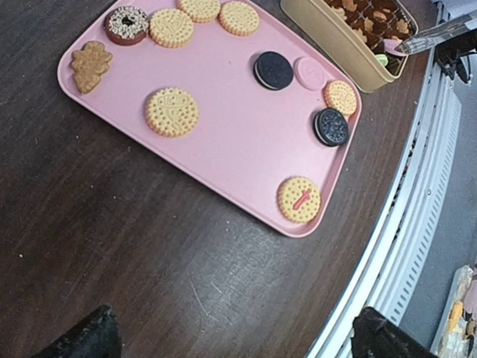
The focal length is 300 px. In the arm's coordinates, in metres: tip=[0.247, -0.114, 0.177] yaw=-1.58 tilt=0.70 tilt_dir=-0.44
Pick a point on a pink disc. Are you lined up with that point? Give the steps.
Pink disc: at (309, 71)
Going straight down, the gripper lands at: (171, 268)
Error right in the image ~ 0.150 m
Error up in the image ~ 0.221 m
Image right, in the arm's axes = (cos(yaw), sin(yaw)) = (cos(-1.58), sin(-1.58)) = (-0.009, -1.000)
Image up, in the arm's axes = (-sin(yaw), cos(yaw)) = (1.000, -0.009)
Move = error right * image right + error up * image up = 0.150 * (-0.009, -1.000) + 0.221 * (1.000, -0.009) = (0.220, -0.152) m
New position = tip + move = (0.247, -0.114) + (0.220, -0.152) = (0.467, -0.266) m
Distance to move = sqrt(0.220**2 + (-0.152)**2) = 0.267 m
Lined up (within 0.02 m)? 0.267 >= 0.02, so no
